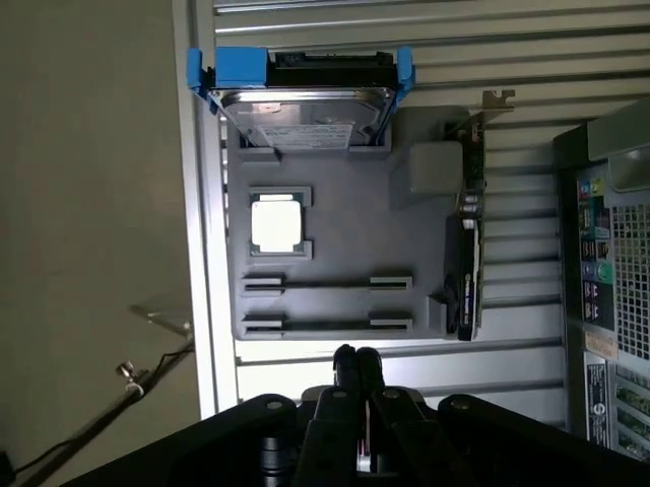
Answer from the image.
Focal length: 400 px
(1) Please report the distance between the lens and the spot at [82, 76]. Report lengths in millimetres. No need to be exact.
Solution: 1254
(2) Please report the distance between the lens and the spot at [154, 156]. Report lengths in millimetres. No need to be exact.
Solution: 1251
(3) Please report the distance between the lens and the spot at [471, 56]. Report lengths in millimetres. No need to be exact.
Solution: 358
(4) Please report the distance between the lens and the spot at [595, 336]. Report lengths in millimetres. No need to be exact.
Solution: 330
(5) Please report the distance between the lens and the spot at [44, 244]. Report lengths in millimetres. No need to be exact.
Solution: 1266
